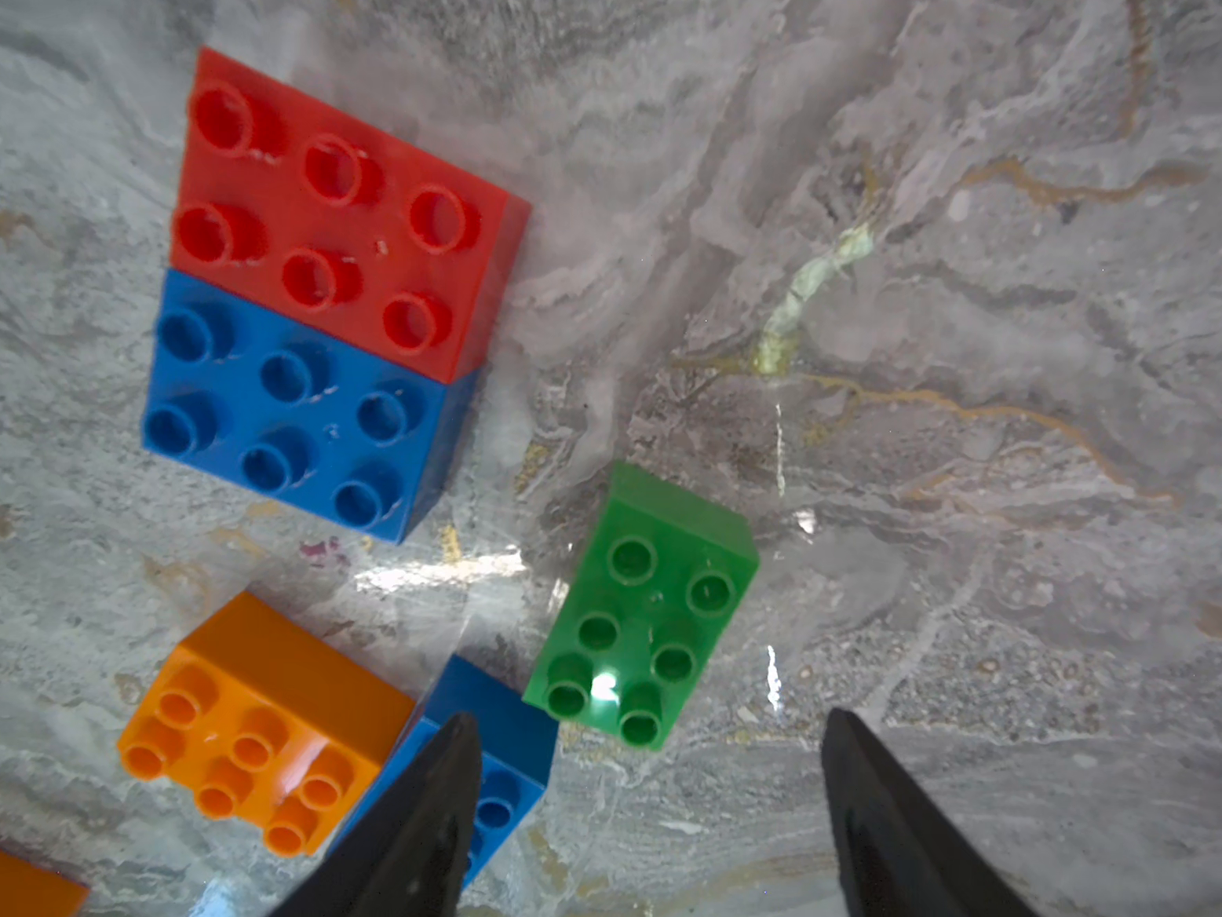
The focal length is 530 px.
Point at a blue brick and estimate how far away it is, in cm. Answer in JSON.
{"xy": [282, 410], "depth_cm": 9.4}
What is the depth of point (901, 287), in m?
0.106
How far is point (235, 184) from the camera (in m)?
0.083
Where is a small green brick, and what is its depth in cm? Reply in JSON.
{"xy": [669, 564], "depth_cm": 9.9}
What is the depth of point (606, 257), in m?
0.104
